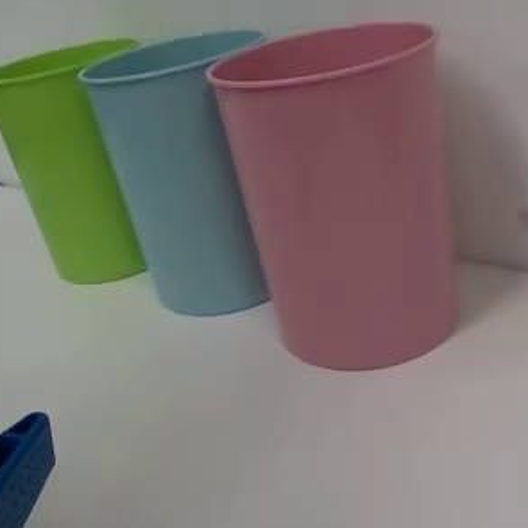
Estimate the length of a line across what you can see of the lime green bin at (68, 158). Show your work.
True span ≈ 25.4 cm
Edges: (57, 51), (67, 280)
Span in pixels = √((67 - 57)² + (280 - 51)²) = 229 px
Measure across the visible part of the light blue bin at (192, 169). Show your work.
True span ≈ 26.1 cm
Edges: (172, 41), (176, 313)
Span in pixels = √((176 - 172)² + (313 - 41)²) = 272 px
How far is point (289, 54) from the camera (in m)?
0.566
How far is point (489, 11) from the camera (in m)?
0.524
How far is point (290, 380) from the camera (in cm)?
52.8
